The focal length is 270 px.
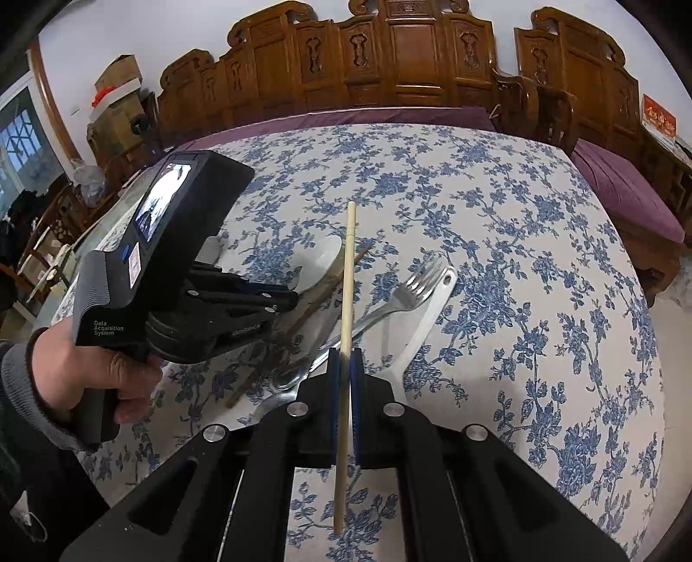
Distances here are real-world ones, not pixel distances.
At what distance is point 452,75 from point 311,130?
0.770 metres

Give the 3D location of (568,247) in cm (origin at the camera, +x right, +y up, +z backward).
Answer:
(26.8, 5.3, -23.0)

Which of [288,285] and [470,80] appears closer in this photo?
[288,285]

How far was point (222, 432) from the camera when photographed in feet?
0.202

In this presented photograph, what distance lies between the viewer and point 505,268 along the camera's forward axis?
232 mm

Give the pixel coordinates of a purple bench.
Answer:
(627, 194)

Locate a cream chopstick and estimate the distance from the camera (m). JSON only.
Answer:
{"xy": [348, 268], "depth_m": 0.150}

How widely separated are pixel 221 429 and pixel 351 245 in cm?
12.1

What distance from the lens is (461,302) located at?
8.65 inches

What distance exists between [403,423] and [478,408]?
0.135 m

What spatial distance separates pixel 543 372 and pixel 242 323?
22.6 cm

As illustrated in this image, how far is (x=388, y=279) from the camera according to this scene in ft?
0.815

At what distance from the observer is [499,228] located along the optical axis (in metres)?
0.266

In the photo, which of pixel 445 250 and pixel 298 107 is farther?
pixel 298 107

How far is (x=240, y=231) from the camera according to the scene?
0.340 metres

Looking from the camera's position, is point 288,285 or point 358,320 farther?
point 288,285

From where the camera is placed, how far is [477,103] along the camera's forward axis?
808 mm

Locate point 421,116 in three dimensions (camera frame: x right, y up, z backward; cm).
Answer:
(28.6, 64.6, -80.0)

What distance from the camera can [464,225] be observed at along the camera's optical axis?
276mm
